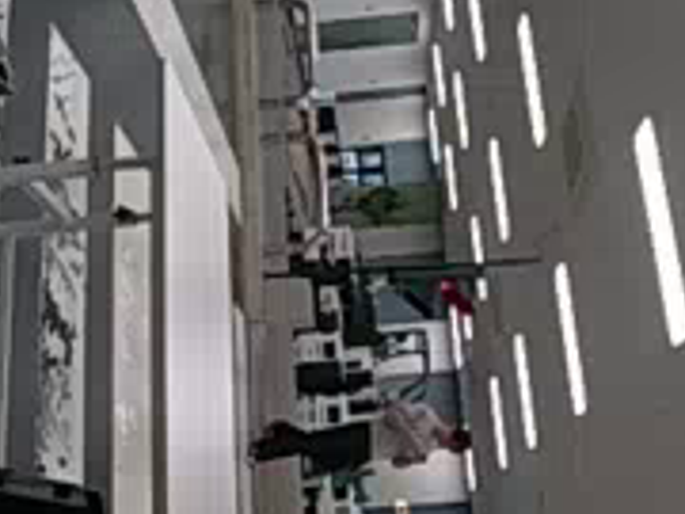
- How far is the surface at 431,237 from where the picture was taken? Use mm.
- ~9415 millimeters
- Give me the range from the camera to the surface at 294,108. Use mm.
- ~8193 millimeters
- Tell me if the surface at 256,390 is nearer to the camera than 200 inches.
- no
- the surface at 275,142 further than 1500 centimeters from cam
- no
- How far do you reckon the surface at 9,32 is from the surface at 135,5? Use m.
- ~1.608 meters
